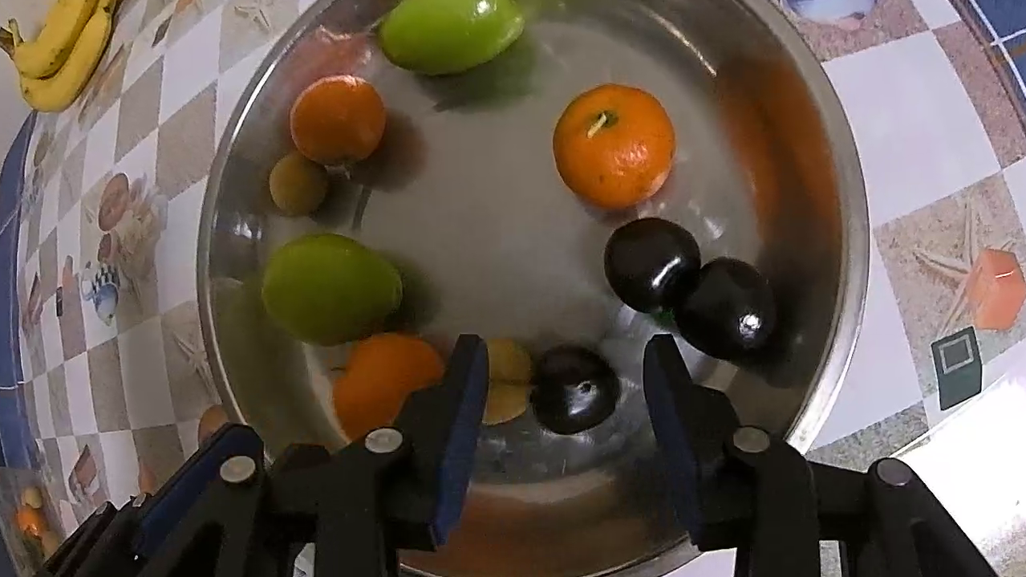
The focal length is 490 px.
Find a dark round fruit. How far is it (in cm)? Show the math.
Position in the image: (650, 255)
Endpoints: (607, 243), (692, 285)
Span in the image = sqrt((692 - 607)^2 + (285 - 243)^2) = 95 px
Real span: about 2.7 cm
Depth = focal length * real span / span in the image = 490 * 2.7 / 95 = 13.9 cm
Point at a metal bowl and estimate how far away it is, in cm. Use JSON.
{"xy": [464, 197], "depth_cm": 17.5}
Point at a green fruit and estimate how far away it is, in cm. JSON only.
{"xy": [325, 288], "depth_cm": 14.6}
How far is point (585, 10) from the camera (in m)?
0.173
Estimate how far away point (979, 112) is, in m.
0.136
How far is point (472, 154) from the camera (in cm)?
17.8
